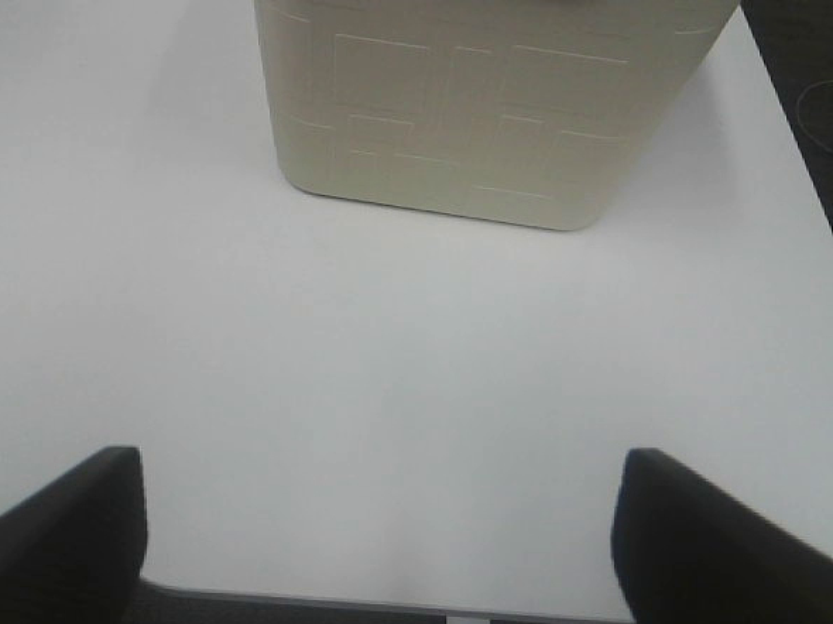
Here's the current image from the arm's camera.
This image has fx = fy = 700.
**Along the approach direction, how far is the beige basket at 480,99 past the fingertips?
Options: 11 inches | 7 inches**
11 inches

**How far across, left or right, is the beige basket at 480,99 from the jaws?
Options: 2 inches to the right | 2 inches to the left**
2 inches to the right

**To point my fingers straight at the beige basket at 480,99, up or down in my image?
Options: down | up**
up

